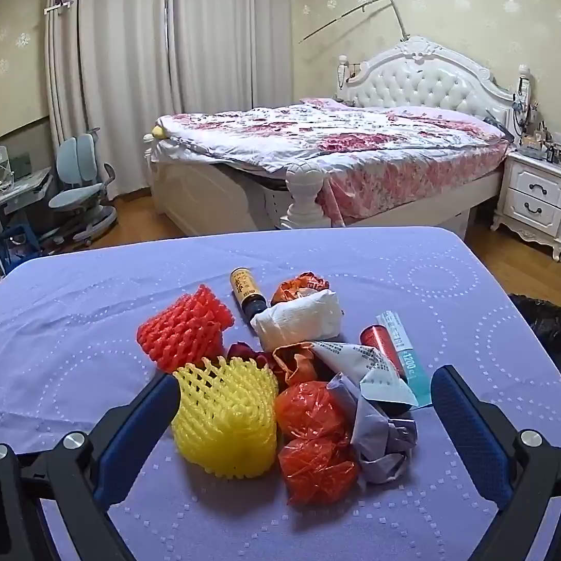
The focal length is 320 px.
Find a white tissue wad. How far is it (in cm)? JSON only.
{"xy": [314, 316], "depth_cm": 22.4}
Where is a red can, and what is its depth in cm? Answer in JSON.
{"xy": [375, 334], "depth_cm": 23.6}
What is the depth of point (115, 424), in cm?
7.1
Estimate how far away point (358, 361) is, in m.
0.19
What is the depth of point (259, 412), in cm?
16.2
